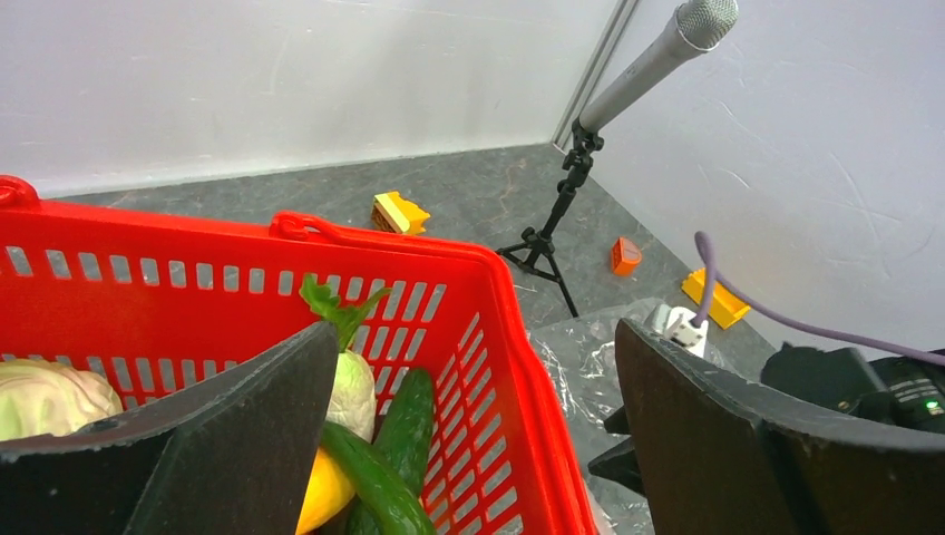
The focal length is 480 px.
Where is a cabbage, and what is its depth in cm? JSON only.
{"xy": [57, 398], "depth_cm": 28.9}
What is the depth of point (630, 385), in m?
0.13
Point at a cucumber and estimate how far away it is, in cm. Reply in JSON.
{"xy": [385, 495], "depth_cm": 30.7}
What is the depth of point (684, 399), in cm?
9.7
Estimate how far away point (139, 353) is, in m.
0.34
